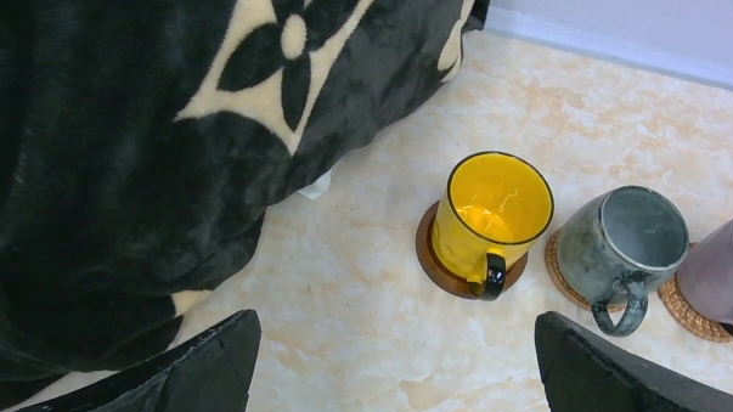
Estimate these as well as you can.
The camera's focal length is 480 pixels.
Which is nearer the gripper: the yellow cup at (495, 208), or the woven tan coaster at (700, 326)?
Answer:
The yellow cup.
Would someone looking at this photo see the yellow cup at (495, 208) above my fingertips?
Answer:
Yes.
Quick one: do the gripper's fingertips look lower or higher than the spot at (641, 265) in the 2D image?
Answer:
The gripper's fingertips are lower in the 2D image.
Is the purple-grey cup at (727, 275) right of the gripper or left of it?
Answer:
Confirmed: right.
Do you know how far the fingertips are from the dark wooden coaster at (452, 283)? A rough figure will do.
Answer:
The fingertips are 29 cm from the dark wooden coaster at (452, 283).
